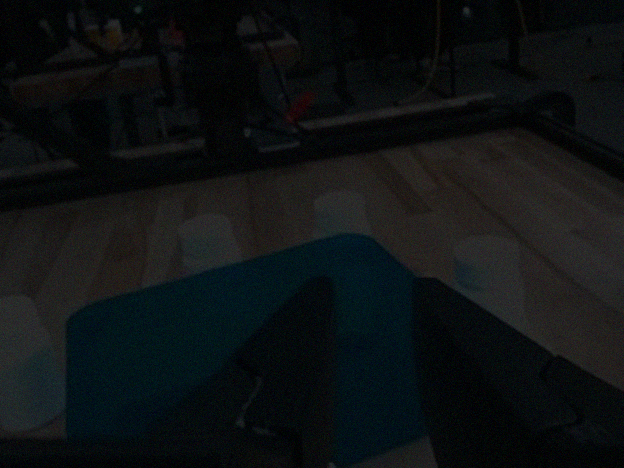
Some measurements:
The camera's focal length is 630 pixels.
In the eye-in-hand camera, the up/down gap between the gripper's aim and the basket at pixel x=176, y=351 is 16.1 centimeters down.
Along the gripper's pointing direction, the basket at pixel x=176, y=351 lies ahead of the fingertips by 23.0 centimeters.
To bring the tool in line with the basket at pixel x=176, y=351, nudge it left.
